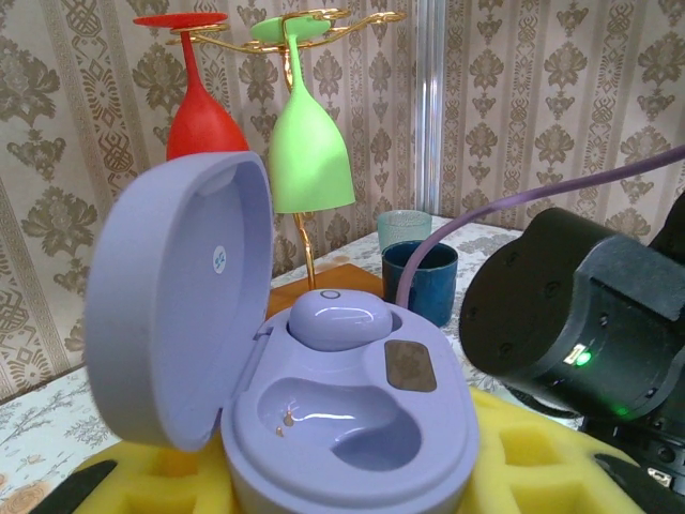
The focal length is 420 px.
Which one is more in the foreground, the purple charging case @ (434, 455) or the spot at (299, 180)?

The purple charging case @ (434, 455)

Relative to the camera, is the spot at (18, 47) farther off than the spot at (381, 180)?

No

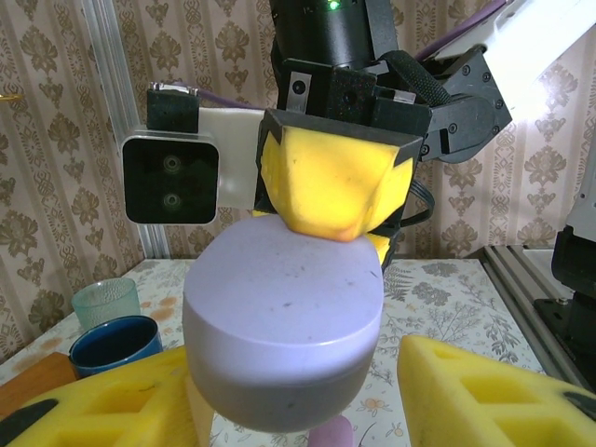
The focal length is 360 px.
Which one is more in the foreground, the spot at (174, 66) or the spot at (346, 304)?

The spot at (346, 304)

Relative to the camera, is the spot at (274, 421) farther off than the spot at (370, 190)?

No

